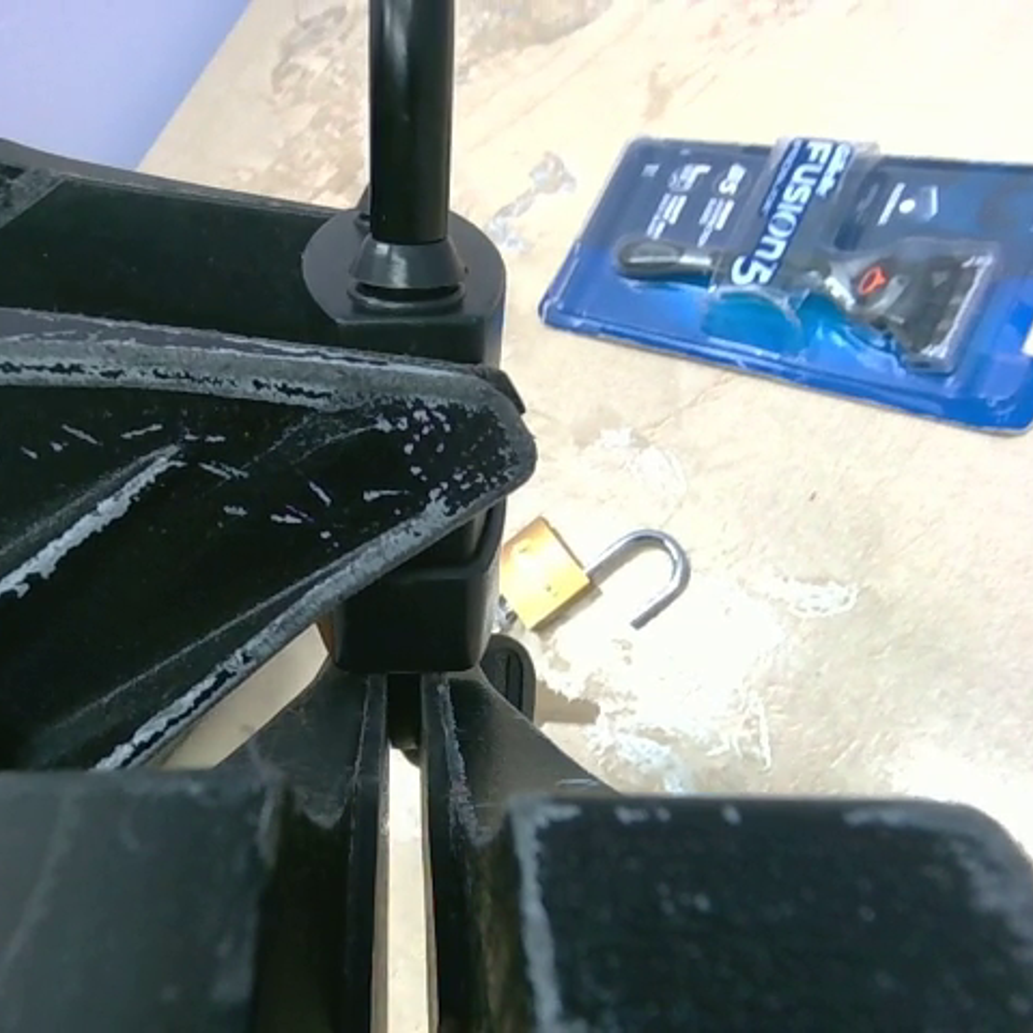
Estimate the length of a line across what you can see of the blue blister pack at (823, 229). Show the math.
Physical size: about 9.2 cm
Opposite edges: (805, 383), (835, 140)
Apparent size = sqrt((835 - 805)^2 + (383 - 140)^2) = 245 px
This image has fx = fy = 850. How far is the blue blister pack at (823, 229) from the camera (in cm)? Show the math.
Distance = focal length * physical size / apparent size = 850 * 9.2 / 245 = 31.9 cm
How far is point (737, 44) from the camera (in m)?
0.391
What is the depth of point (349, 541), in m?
0.091
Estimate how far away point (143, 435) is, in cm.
8.0
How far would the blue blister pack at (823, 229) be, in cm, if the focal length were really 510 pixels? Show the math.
Distance = focal length * physical size / apparent size = 510 * 9.2 / 245 = 19.2 cm
